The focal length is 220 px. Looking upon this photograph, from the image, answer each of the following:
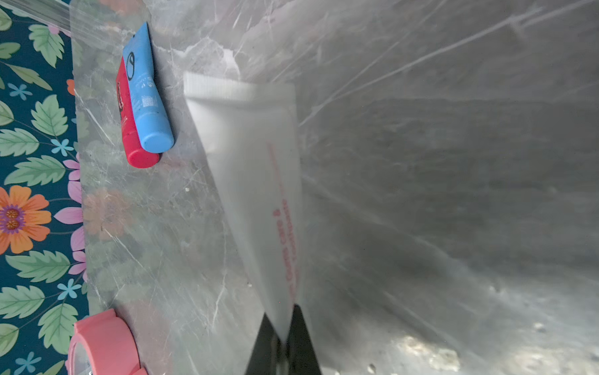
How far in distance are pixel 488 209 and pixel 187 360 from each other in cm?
26.0

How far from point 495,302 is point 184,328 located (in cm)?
23.8

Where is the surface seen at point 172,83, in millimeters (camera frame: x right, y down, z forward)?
(-130, -98, 221)

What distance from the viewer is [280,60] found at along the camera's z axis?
154mm

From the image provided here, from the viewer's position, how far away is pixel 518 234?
0.311 feet

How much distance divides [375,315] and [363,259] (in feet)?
0.092

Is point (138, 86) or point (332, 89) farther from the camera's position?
point (138, 86)

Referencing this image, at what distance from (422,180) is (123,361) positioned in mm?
345

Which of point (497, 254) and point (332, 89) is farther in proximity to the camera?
point (332, 89)

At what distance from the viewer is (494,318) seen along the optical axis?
0.098 m

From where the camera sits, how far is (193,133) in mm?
202

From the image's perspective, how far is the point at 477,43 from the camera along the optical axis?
0.335 ft

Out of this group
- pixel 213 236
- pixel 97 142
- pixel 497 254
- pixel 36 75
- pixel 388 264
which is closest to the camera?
pixel 497 254

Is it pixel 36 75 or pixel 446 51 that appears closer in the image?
pixel 446 51

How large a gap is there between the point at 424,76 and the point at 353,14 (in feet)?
0.178

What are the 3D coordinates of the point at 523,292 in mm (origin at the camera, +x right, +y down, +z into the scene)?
(90, 39, 94)

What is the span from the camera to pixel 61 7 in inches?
16.38

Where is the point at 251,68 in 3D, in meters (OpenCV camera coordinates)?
(-0.037, -0.084, 0.167)

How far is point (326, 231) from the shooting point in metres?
0.137

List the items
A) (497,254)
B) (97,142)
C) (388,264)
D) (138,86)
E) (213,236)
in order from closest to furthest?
(497,254) → (388,264) → (213,236) → (138,86) → (97,142)

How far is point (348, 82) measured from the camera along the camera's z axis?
130mm

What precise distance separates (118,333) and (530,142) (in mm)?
394

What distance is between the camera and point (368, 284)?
0.407 feet
